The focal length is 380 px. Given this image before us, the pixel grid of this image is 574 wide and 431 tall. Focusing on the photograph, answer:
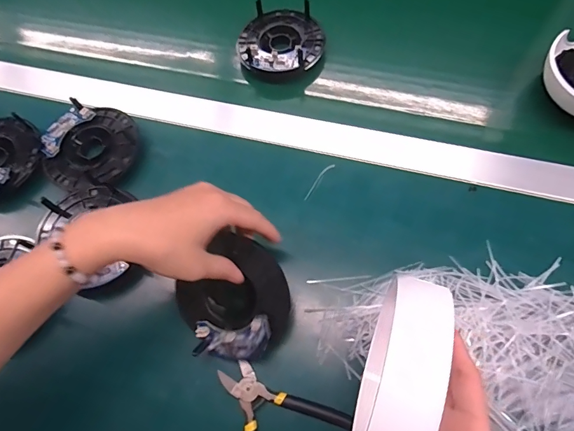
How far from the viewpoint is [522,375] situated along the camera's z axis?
302mm

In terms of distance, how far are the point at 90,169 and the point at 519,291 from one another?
1.378ft

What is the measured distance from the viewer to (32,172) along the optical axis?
1.339 feet

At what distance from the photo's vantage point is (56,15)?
90.2cm

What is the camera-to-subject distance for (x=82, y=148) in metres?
0.418

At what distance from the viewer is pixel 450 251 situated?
0.350 metres

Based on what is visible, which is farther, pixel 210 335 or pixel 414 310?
pixel 210 335

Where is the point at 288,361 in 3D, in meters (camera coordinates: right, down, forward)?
(0.001, 0.124, 0.328)

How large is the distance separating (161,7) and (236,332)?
98.9 cm

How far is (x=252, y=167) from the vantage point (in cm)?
40.5

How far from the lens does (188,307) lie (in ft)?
1.111

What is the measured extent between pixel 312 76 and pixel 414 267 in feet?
0.847

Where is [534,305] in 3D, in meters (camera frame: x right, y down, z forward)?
(0.206, 0.075, 0.320)

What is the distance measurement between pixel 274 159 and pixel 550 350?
298mm

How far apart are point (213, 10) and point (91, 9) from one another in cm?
30.9

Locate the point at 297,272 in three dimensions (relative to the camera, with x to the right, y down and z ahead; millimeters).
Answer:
(10, 52, 352)

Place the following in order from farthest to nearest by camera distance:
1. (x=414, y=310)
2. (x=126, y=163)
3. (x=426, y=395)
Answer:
(x=126, y=163) > (x=414, y=310) > (x=426, y=395)

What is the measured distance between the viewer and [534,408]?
0.295 metres

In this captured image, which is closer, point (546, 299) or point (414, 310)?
point (414, 310)

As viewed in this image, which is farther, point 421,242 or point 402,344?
point 421,242

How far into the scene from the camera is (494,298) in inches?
12.81

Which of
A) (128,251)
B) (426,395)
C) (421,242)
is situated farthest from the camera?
(421,242)

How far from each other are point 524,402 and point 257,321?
215 mm
